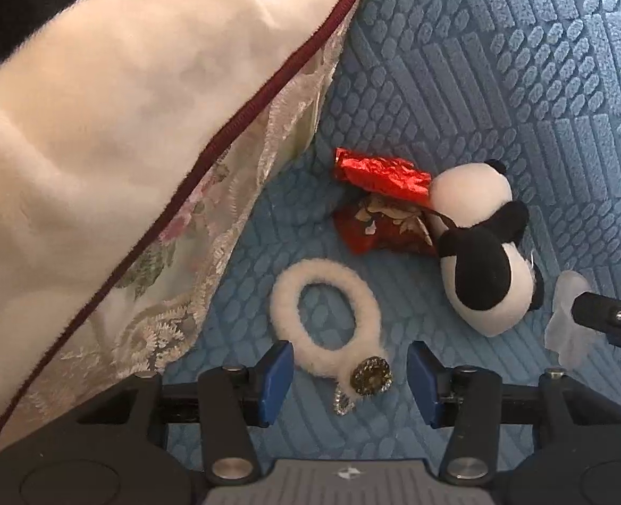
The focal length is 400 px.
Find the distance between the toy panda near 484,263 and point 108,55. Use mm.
174 mm.
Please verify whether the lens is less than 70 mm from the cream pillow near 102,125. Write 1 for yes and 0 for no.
0
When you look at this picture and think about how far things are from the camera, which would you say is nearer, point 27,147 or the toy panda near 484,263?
Point 27,147.
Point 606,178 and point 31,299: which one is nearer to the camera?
Point 31,299.
